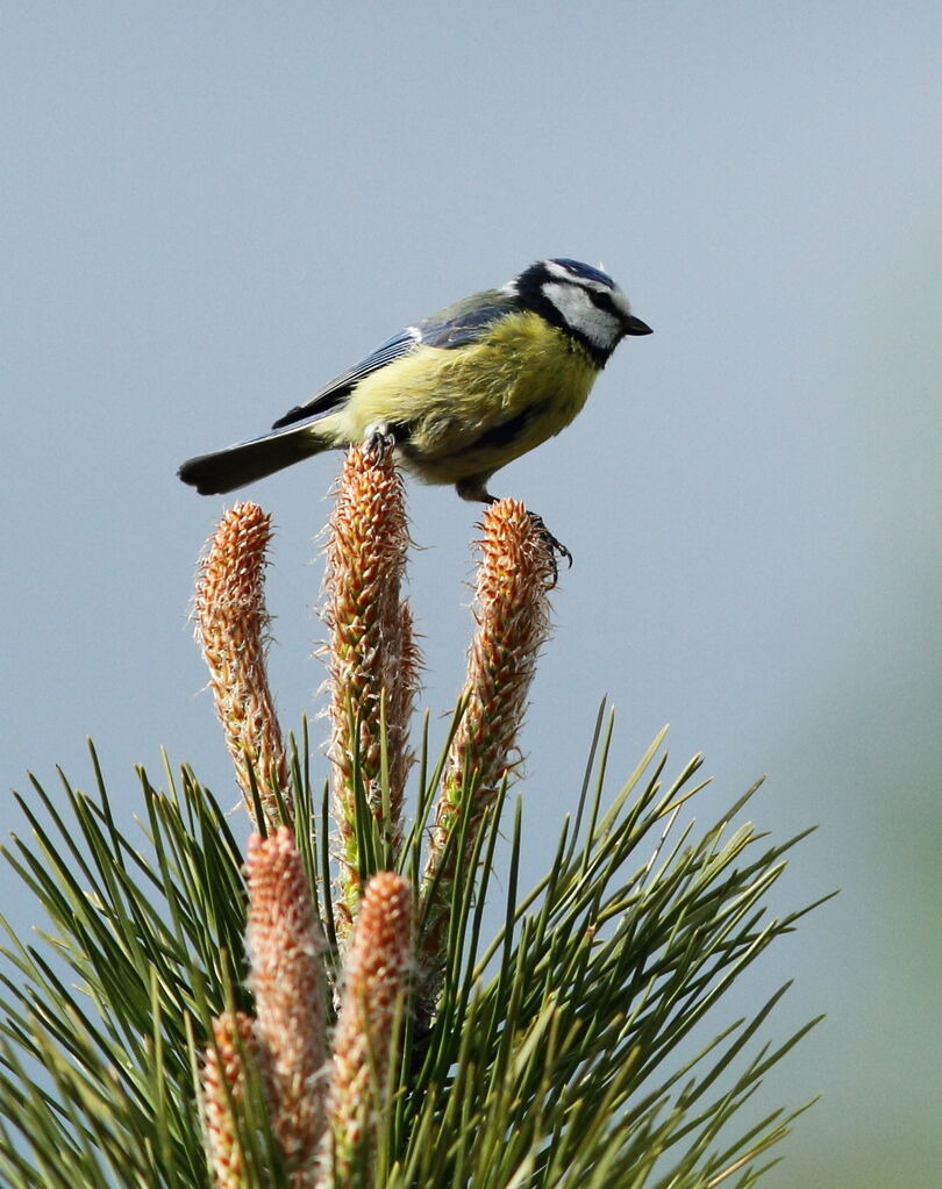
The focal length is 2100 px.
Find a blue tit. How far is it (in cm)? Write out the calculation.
Position in the image: (455, 384)
Endpoints: (198, 487), (629, 313)
Size in pixels = √((629 − 198)² + (487 − 313)²) = 465 px
True size ≈ 10.7 cm
Distance from the camera = focal length × true size / size in pixels = 2100 × 10.7 / 465 = 48.3 cm
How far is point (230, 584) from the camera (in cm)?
31.2
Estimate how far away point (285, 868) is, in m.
0.258
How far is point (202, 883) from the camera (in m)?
0.296
